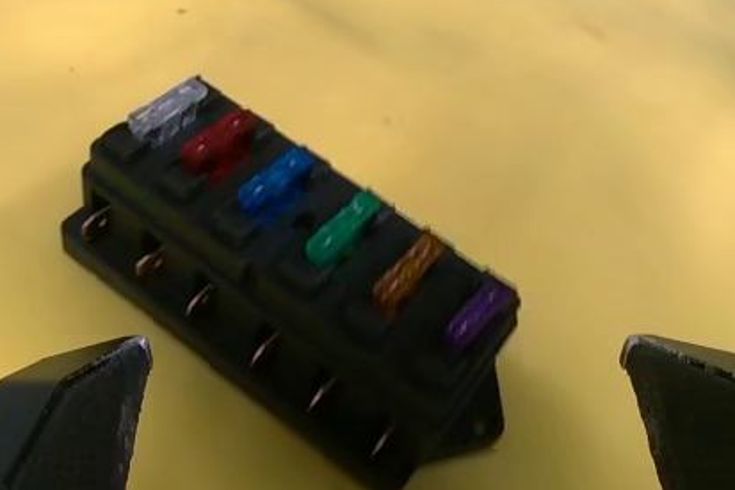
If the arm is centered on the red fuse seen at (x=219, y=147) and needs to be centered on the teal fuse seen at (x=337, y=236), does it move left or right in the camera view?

right

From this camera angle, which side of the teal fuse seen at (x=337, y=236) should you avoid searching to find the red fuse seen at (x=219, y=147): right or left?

right

